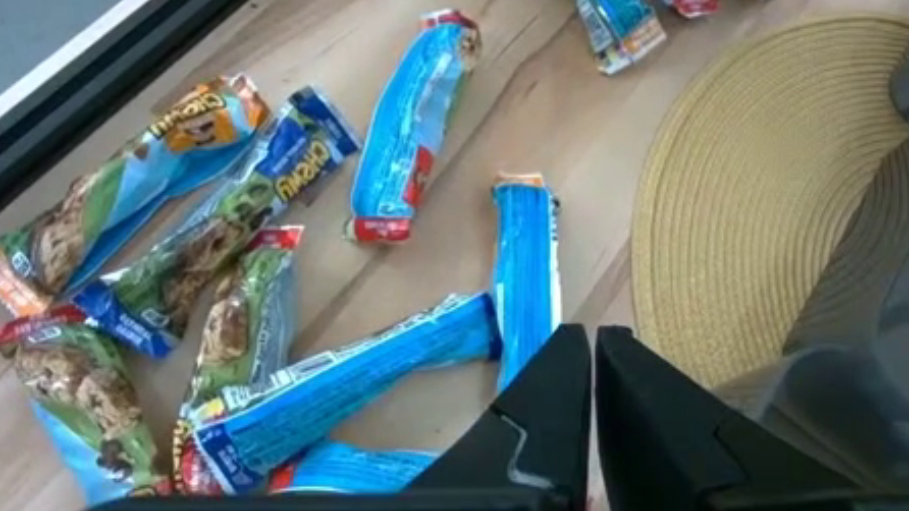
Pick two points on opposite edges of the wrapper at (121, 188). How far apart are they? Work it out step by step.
Actual size: about 2.9 cm
Edge pixels: (103, 163), (146, 220)
Size in pixels = sqrt((146 - 103)^2 + (220 - 163)^2) = 71 px
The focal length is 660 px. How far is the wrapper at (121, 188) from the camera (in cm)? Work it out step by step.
Distance from the camera = focal length * actual size / size in pixels = 660 * 2.9 / 71 = 27.0 cm
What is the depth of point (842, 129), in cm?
39.0
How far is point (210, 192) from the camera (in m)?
0.298
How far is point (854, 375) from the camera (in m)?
0.263
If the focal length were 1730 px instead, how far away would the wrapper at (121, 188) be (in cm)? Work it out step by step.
Distance from the camera = focal length * actual size / size in pixels = 1730 * 2.9 / 71 = 70.7 cm
